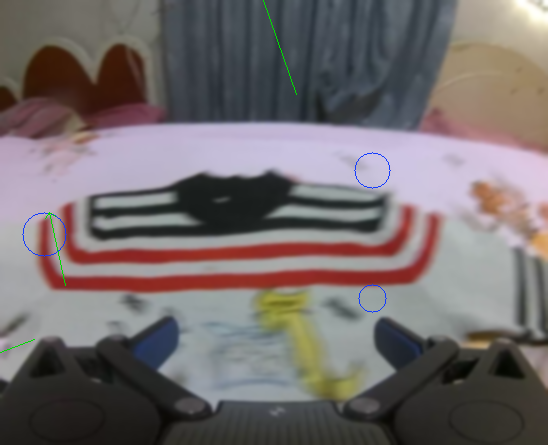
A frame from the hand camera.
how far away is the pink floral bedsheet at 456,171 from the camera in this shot About 18.6 in.
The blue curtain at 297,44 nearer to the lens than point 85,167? No.
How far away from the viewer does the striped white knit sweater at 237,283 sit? About 10.8 in.
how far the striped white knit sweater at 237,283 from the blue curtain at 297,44 About 55.2 in.
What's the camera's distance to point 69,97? About 54.4 in.
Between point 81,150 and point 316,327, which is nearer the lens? Point 316,327.
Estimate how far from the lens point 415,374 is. About 2.7 in.
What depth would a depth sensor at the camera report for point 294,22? About 48.1 in.
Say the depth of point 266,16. About 47.5 in.
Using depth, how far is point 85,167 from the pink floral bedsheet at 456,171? About 26.2 in.
